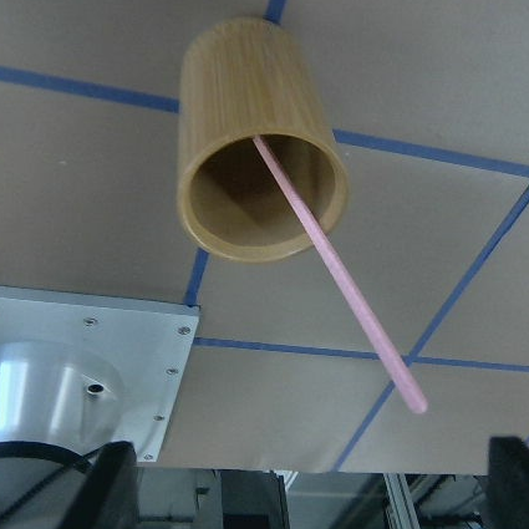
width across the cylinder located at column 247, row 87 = 7 centimeters
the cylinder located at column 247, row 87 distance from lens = 28 centimeters
